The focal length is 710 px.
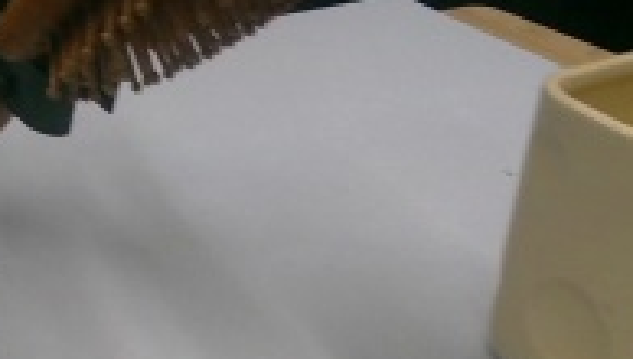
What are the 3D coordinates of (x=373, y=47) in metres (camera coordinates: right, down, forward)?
(0.043, -0.101, 0.562)

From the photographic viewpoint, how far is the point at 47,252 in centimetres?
32.3

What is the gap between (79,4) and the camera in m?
0.18

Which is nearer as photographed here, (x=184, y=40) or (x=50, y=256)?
(x=184, y=40)

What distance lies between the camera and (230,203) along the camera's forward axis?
1.196ft

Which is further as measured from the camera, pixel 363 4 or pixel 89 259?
pixel 363 4

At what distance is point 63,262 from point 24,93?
126 millimetres

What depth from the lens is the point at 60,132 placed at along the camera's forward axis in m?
0.22

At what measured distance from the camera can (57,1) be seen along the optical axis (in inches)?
6.83

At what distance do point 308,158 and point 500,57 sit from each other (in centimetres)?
21.3

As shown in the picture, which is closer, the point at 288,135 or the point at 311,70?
the point at 288,135

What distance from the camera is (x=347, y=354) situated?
0.27 m

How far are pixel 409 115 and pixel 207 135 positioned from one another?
128 millimetres

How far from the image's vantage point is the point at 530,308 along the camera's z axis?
24.0 cm

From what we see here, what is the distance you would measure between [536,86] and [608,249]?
31.4 centimetres

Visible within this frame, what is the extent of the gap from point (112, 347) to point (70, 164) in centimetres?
15.7

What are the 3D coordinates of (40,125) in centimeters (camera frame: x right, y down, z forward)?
(-8.7, -1.7, 21.9)

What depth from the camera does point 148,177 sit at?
1.260 feet

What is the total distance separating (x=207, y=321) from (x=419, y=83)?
0.27 metres

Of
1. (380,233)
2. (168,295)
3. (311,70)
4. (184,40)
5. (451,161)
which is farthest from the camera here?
(311,70)

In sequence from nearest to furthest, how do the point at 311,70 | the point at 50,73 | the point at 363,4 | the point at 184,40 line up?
the point at 184,40, the point at 50,73, the point at 311,70, the point at 363,4

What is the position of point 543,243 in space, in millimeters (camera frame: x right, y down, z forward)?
(71, 20, 228)

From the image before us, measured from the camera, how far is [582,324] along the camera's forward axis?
221 millimetres
